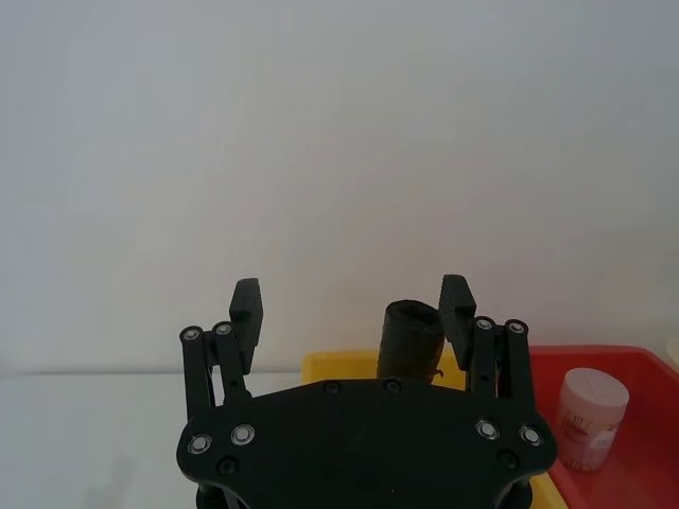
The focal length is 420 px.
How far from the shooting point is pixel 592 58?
40.7cm

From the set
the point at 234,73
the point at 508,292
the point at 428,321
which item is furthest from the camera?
the point at 508,292

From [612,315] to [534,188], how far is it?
20.2 centimetres

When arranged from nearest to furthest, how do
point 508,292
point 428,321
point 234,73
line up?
point 428,321 < point 234,73 < point 508,292

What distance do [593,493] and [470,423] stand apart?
0.386m

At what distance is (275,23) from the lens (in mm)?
392

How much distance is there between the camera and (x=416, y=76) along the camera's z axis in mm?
408

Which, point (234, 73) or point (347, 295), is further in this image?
point (347, 295)

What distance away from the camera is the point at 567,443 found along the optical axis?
0.404 metres

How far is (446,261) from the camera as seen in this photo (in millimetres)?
488

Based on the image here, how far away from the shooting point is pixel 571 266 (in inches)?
18.93

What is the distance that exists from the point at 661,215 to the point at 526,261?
15.8cm

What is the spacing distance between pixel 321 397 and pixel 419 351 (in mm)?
215

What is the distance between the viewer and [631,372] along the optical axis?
1.535 ft

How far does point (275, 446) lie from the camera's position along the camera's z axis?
0.343 feet

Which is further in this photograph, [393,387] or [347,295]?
[347,295]

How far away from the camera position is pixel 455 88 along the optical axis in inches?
16.23

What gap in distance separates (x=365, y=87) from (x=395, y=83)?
0.029 m

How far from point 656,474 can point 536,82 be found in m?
0.408

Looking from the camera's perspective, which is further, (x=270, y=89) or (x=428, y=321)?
(x=270, y=89)

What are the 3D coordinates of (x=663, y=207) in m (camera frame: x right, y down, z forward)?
(0.367, -0.055, 0.466)

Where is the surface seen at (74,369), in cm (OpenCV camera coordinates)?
(-34.6, 14.9, 54.2)

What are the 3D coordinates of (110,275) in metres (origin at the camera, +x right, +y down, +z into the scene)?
(-0.270, 0.023, 0.492)
